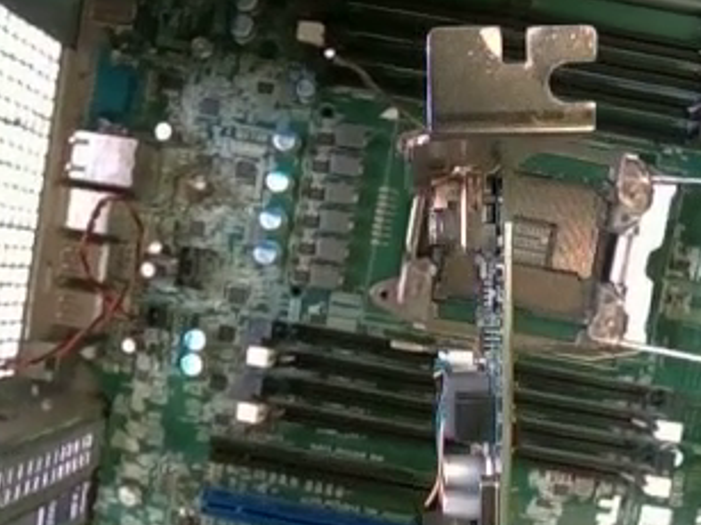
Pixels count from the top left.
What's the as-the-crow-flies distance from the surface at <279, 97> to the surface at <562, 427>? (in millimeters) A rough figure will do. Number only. 159
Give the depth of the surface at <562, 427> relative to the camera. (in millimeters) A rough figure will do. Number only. 321
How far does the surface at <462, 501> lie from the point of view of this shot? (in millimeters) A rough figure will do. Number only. 151
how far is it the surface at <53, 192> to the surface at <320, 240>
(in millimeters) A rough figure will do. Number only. 92
